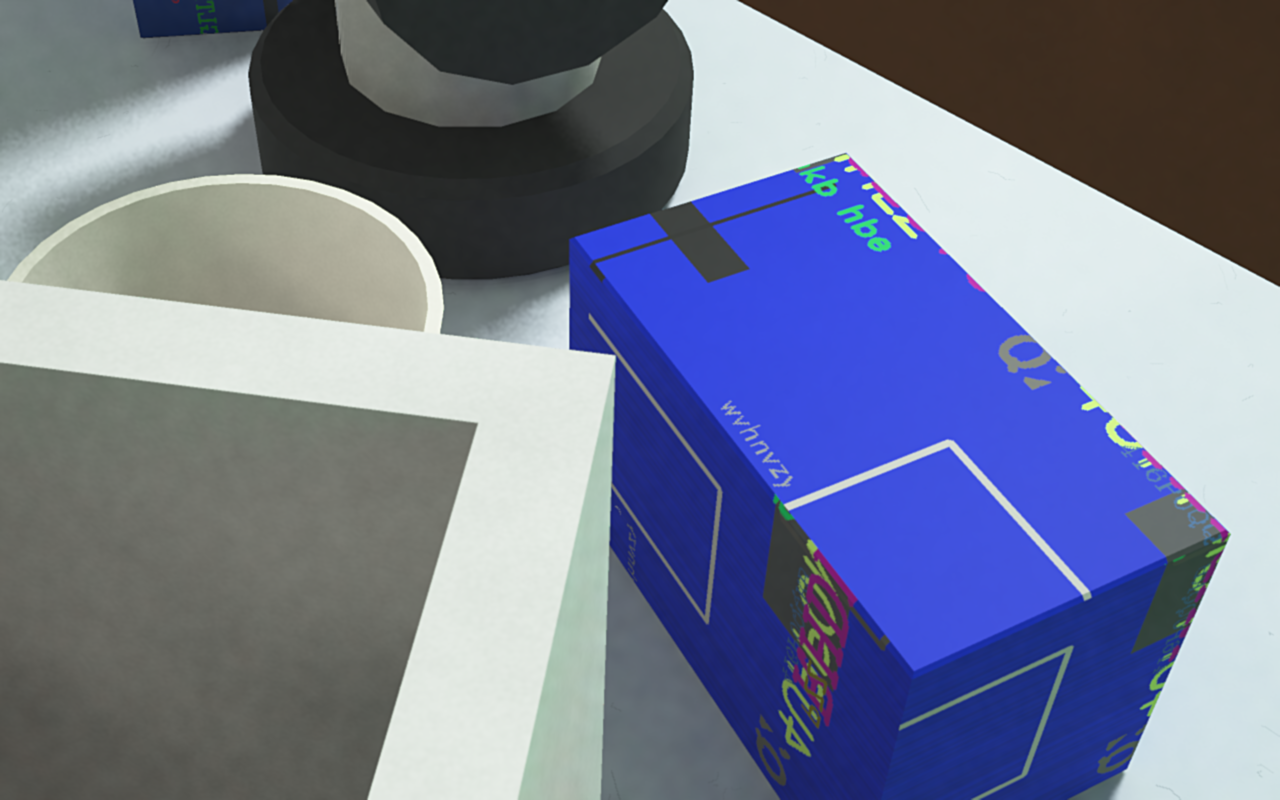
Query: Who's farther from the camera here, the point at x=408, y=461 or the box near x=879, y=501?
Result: The box near x=879, y=501 is further away.
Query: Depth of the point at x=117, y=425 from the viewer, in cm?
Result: Maybe 19.6 centimeters.
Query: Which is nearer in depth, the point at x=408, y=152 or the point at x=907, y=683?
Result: The point at x=907, y=683, it seems.
